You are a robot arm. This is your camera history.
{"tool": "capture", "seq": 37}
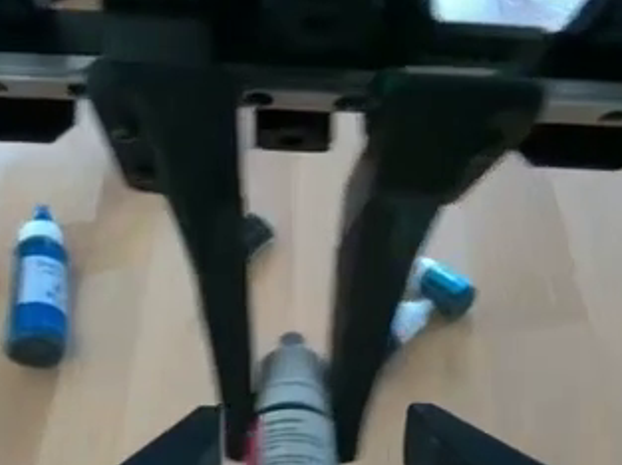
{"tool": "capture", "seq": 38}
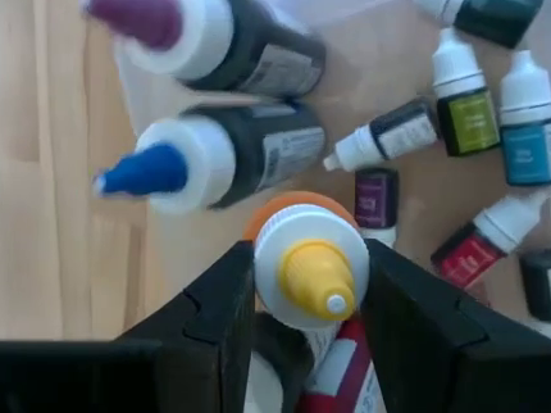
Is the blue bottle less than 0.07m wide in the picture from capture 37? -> yes
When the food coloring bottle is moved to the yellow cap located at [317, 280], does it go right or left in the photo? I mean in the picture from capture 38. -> right
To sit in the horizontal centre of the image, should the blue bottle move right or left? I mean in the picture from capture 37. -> right
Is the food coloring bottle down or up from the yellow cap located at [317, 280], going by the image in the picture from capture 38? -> up
